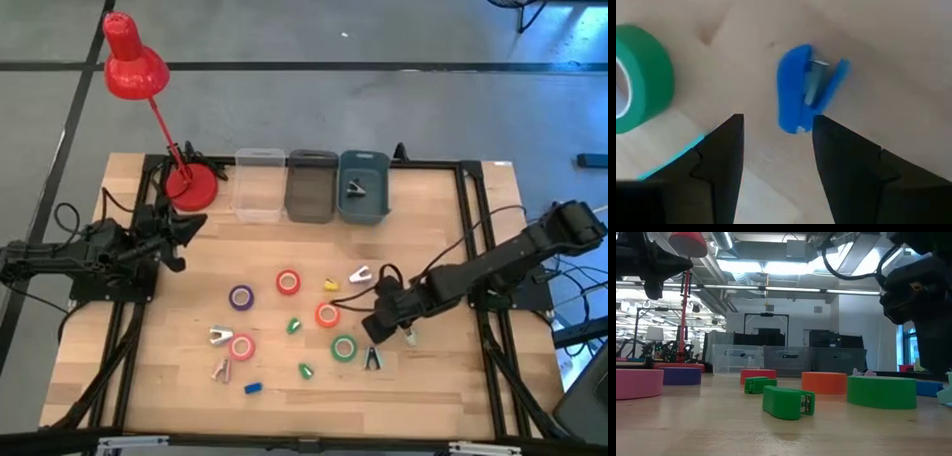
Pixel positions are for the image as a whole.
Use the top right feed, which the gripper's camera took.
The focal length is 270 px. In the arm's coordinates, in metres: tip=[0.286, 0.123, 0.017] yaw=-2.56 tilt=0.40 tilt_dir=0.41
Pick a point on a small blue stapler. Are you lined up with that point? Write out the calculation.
Small blue stapler: pixel (805, 88)
Spot straight below the gripper: (790, 114)
Offset right in the image ≈ 0.005 m
Offset up in the image ≈ 0.012 m
Image right, in the arm's axes = (cos(yaw), sin(yaw)) = (cos(-2.56), sin(-2.56)) = (-0.836, -0.549)
Image up, in the arm's axes = (-sin(yaw), cos(yaw)) = (0.549, -0.836)
Move = offset right × image right + offset up × image up = 0.005 × (-0.836, -0.549) + 0.012 × (0.549, -0.836) = (0.002, -0.013) m
Goal = tip + move = (0.286, 0.123) + (0.002, -0.013) = (0.288, 0.110) m
Length of the move = √(0.002² + (-0.013)²) = 0.013 m
Lined up (within 0.02 m)? 0.013 < 0.02, so yes
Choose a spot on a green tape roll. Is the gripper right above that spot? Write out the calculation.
Green tape roll: pixel (617, 77)
Spot straight below the gripper: (790, 114)
Offset right in the image ≈ -0.112 m
Offset up in the image ≈ 0.002 m
Image right, in the arm's axes = (cos(yaw), sin(yaw)) = (cos(-2.56), sin(-2.56)) = (-0.836, -0.549)
Image up, in the arm's axes = (-sin(yaw), cos(yaw)) = (0.549, -0.836)
Move = offset right × image right + offset up × image up = -0.112 × (-0.836, -0.549) + 0.002 × (0.549, -0.836) = (0.095, 0.060) m
Goal = tip + move = (0.286, 0.123) + (0.095, 0.060) = (0.381, 0.183) m
Length of the move = √(0.095² + 0.060²) = 0.112 m
Lined up (within 0.02 m)? 0.112 ≥ 0.02, so no
